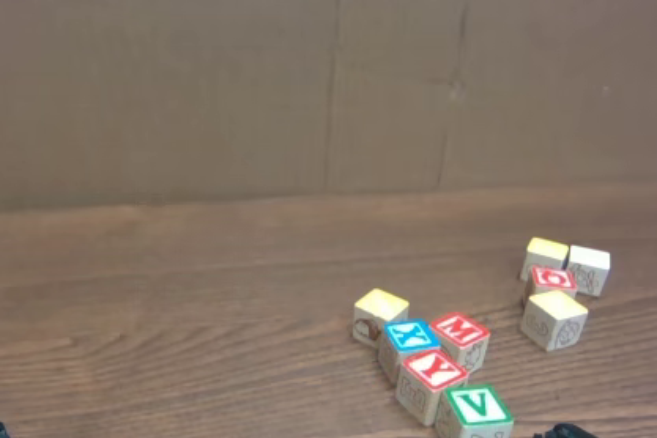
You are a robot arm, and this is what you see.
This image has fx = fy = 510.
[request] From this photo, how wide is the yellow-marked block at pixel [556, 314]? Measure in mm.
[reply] About 42 mm
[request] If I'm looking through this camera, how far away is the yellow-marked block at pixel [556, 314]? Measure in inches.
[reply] About 14.3 in
